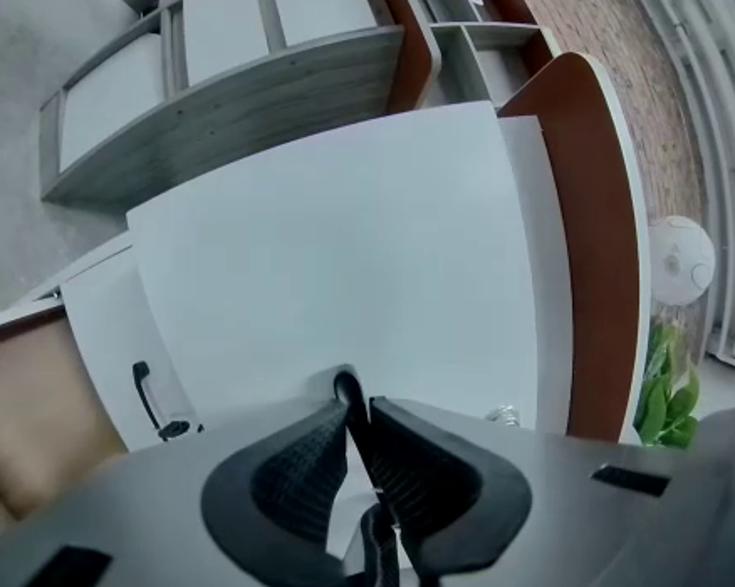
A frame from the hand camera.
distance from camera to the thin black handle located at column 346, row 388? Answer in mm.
109 millimeters
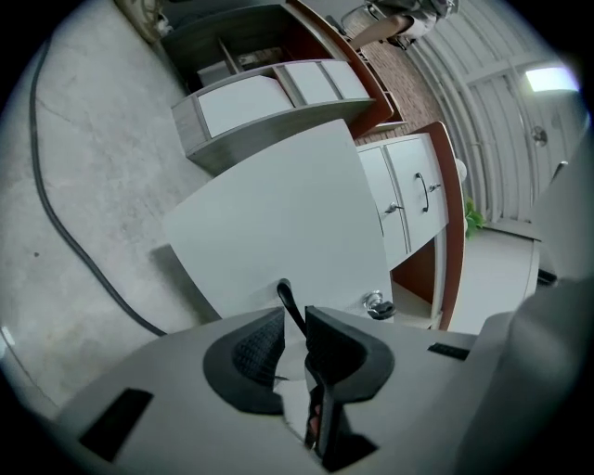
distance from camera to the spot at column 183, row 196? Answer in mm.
253 millimeters
